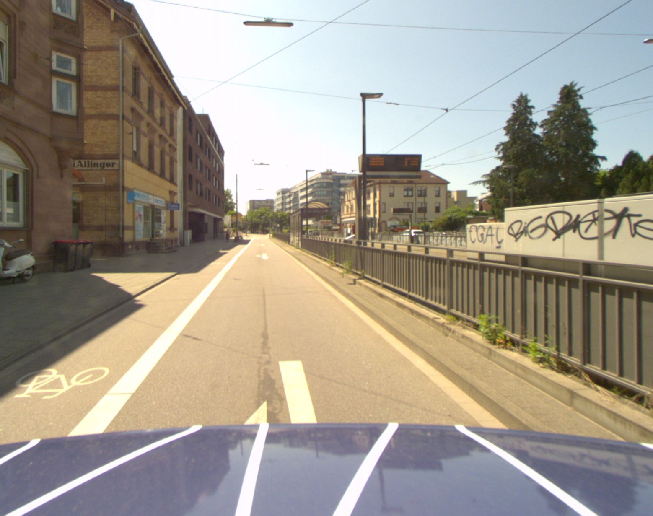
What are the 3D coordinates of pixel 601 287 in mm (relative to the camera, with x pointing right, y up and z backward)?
(1977, -205, -3232)

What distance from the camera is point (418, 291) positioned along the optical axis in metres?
6.31

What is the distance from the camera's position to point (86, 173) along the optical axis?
18.1m

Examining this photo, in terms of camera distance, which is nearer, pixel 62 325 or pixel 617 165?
pixel 62 325

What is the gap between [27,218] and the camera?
409 inches

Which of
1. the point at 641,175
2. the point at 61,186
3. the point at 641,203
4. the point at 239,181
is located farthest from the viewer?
the point at 239,181

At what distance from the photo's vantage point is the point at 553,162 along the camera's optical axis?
145ft

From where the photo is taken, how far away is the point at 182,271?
14.7m

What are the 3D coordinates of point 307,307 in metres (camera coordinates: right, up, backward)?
(-0.48, -1.02, -7.98)

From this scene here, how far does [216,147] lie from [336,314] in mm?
55368

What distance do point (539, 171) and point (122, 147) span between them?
39882mm

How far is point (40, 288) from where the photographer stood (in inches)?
355

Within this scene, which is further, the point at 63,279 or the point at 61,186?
the point at 61,186

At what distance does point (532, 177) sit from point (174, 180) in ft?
116

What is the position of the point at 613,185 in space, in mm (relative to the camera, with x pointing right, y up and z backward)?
(26657, 7110, -41221)

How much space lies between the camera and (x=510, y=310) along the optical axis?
166 inches

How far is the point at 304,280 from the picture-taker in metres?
12.0

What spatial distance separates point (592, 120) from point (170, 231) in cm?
4305

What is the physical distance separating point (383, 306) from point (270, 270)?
7.93 metres

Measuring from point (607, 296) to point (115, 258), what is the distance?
20298 millimetres

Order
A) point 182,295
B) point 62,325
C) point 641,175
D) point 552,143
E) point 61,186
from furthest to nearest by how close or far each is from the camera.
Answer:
point 552,143
point 641,175
point 61,186
point 182,295
point 62,325

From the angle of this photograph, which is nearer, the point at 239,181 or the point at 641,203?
the point at 641,203

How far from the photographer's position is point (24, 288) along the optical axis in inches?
350
